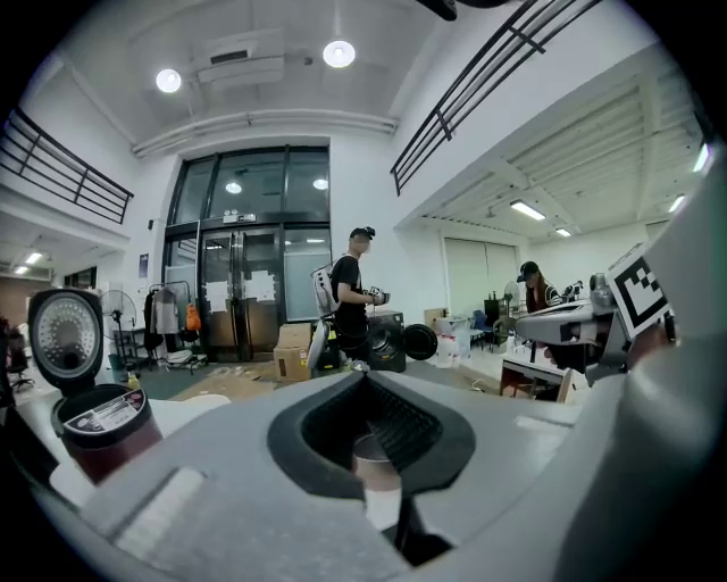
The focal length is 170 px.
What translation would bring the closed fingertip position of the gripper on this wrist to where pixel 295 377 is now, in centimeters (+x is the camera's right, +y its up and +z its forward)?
(-92.9, -117.0, 202.8)

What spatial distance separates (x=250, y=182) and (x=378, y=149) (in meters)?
2.913

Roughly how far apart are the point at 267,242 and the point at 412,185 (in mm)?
2768

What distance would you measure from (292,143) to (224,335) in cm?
428.0

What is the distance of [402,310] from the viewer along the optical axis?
3235 mm

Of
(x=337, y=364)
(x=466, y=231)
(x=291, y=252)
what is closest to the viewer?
(x=337, y=364)

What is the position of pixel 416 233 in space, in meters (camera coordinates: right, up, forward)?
(1.116, 1.166, 3.371)

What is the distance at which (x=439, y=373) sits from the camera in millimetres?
2209

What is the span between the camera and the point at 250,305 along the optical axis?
2809mm

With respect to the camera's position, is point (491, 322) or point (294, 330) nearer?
point (294, 330)

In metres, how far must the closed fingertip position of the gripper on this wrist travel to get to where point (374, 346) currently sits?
2.271

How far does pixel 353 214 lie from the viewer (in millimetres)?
3072

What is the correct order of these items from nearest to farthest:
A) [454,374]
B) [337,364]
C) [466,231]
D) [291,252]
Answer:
1. [454,374]
2. [337,364]
3. [291,252]
4. [466,231]

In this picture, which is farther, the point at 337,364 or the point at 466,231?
the point at 466,231

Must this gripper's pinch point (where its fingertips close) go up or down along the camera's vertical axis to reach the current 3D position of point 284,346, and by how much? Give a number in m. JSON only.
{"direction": "down", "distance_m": 0.756}

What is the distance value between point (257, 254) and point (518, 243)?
23.410 feet

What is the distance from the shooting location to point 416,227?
11.087 ft

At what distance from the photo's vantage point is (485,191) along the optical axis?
2199 mm

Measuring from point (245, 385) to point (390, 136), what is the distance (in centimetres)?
571.1

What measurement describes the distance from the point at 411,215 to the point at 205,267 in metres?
3.926

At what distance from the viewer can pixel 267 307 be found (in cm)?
289.3

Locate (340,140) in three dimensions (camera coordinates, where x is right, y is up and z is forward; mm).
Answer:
(-487, 3288, 3049)

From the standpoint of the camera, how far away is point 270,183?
3.000m

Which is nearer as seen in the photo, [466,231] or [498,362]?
[498,362]

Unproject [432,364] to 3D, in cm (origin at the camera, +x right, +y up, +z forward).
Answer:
(112.2, -120.1, 252.2)

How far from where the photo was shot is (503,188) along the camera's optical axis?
6.627 feet

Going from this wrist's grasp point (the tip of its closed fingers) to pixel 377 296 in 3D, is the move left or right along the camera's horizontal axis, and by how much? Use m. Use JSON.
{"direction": "right", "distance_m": 0.116}
